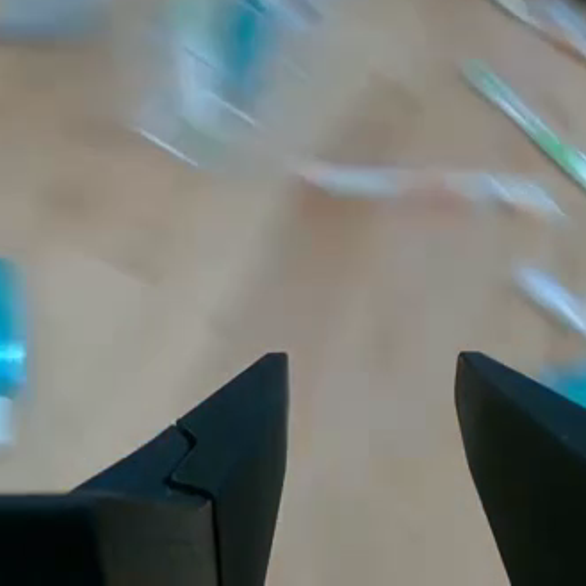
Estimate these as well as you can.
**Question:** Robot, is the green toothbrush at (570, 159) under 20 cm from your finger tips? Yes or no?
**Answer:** No

